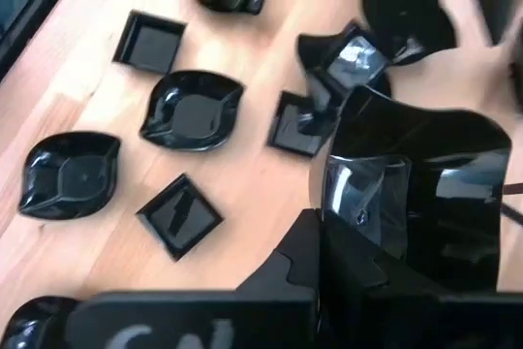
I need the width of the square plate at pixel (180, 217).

6.0cm

